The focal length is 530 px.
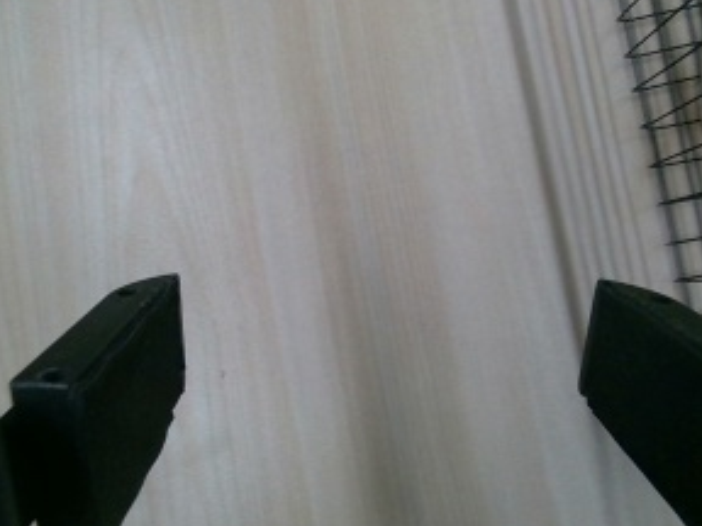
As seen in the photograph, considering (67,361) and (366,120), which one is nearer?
(67,361)

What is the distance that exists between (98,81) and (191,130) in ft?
0.126

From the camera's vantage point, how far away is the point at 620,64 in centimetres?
19.0

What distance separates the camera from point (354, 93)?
0.188m

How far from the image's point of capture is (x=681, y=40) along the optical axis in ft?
0.623

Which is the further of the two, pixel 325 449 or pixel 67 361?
pixel 325 449

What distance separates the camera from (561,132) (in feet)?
0.617

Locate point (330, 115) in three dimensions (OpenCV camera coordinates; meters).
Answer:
(-0.008, -0.052, 0.187)

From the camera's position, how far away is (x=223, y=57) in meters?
0.188

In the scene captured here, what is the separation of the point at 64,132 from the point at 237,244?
0.075m

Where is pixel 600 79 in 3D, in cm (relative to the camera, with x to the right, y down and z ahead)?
(8.8, -6.5, 18.9)

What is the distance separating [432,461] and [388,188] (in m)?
0.095

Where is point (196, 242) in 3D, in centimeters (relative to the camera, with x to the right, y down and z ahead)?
(-5.4, -0.7, 18.4)

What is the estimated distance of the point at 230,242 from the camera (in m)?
0.184

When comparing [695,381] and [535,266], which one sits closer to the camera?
[695,381]

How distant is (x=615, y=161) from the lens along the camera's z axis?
18.8 centimetres

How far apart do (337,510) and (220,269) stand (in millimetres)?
92

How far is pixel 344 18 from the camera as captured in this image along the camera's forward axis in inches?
7.46

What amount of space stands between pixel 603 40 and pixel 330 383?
15.4 centimetres

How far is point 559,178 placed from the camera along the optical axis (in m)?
0.187

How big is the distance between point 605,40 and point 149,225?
0.570 feet
